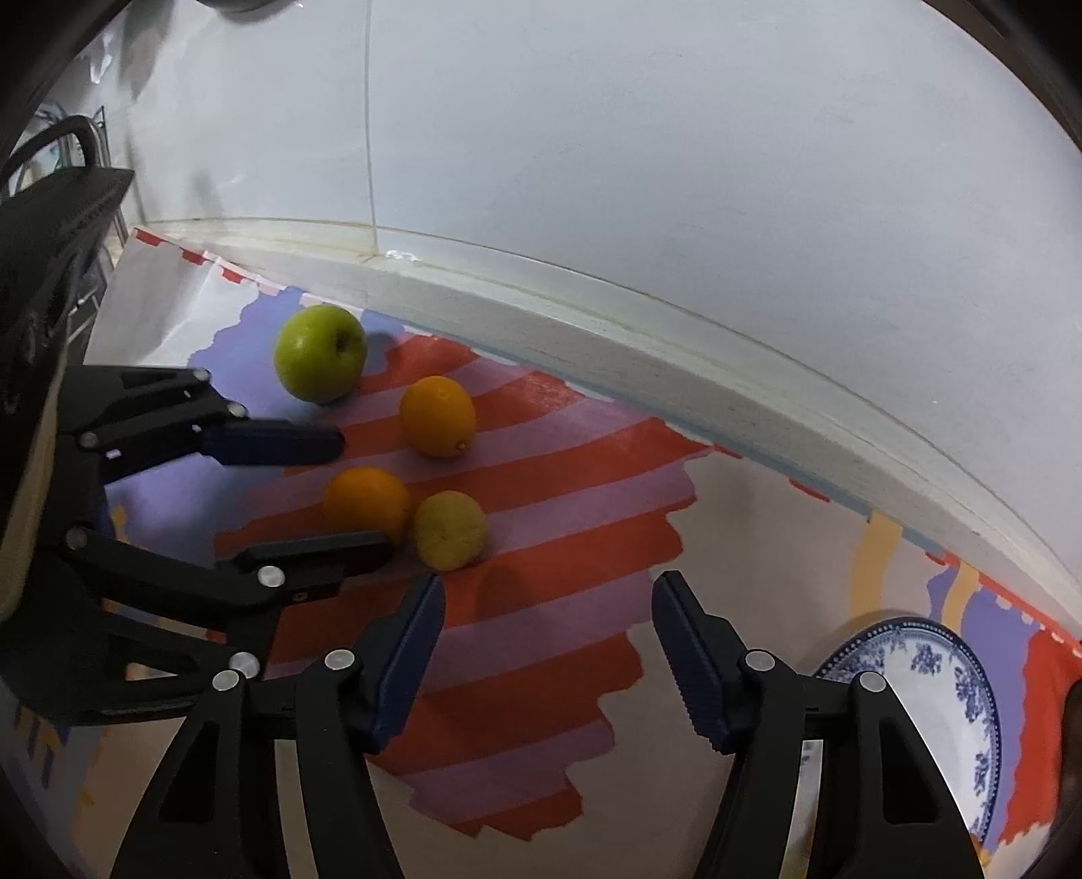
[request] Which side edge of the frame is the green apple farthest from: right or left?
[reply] right
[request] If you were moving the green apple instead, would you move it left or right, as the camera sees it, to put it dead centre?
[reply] right
